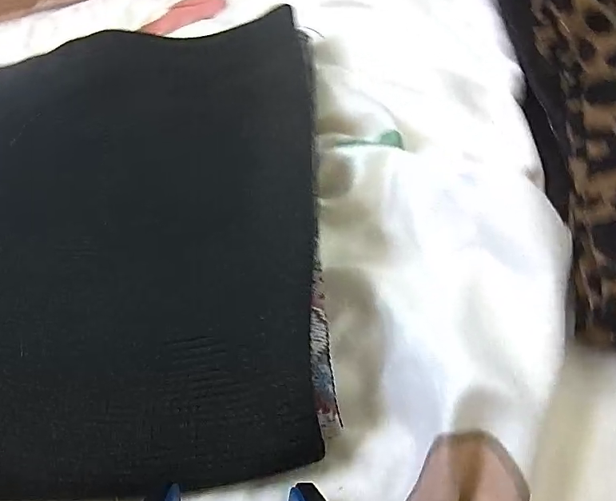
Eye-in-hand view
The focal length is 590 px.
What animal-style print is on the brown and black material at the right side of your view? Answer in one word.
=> Leopard
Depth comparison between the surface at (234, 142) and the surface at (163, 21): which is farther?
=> Probably the surface at (163, 21).
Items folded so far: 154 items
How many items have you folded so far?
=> You have folded 154 items so far.
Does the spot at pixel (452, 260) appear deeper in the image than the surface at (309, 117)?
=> no
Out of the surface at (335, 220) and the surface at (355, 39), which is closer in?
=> That's the surface at (335, 220).
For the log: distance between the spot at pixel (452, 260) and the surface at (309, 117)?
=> I'd say 0.093 m.
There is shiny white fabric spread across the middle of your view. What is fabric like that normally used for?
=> Making clothes or bedding
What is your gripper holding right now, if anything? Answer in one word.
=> Nothing
